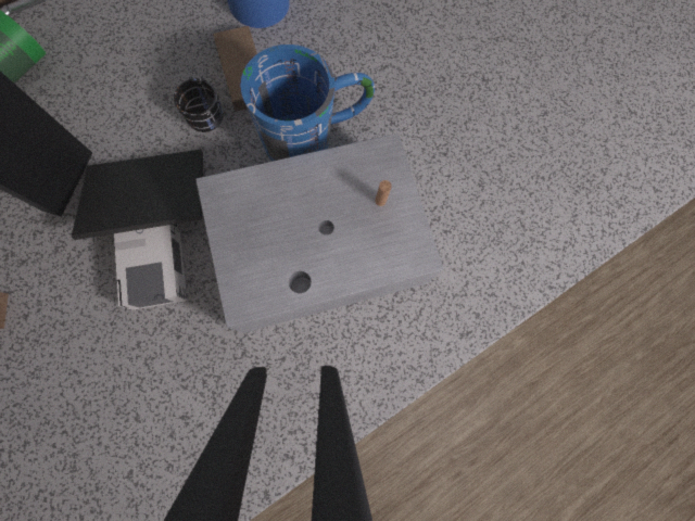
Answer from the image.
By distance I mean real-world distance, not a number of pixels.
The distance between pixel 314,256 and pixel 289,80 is 17.1 centimeters.
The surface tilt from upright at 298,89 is 3°.
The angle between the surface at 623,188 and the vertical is 90°.
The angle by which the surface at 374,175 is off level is 0°.
